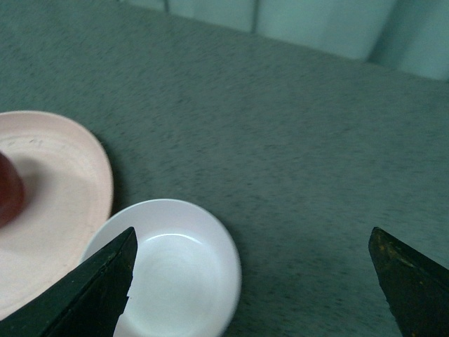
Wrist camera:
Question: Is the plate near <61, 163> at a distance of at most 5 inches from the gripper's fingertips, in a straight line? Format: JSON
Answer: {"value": false}

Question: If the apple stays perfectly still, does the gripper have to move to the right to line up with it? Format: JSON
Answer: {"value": false}

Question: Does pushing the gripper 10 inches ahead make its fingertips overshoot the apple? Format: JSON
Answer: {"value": true}

